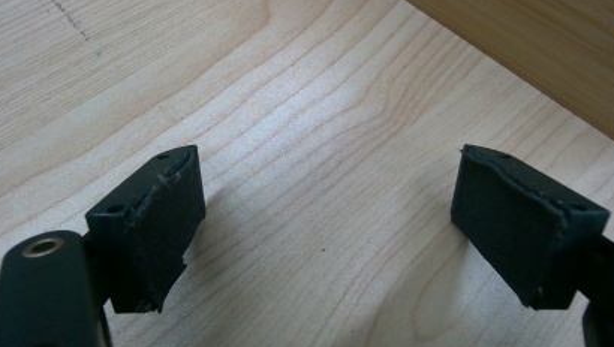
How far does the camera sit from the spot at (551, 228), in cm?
6.1 centimetres
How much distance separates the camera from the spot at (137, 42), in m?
0.130 metres
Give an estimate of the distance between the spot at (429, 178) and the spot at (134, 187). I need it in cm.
8.5 centimetres
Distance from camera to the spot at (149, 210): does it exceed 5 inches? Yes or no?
No
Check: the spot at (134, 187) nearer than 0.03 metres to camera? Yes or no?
No
